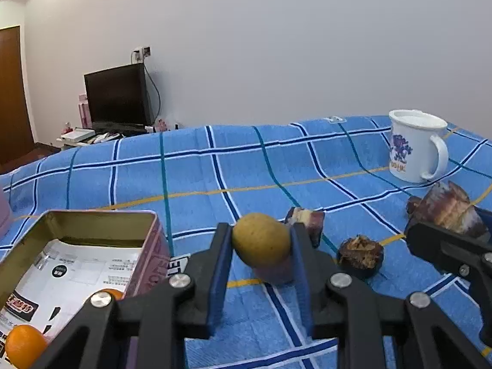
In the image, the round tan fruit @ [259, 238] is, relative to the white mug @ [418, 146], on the left.
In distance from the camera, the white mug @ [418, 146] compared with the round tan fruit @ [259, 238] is farther.
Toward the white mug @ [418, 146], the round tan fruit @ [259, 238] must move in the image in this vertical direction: up.
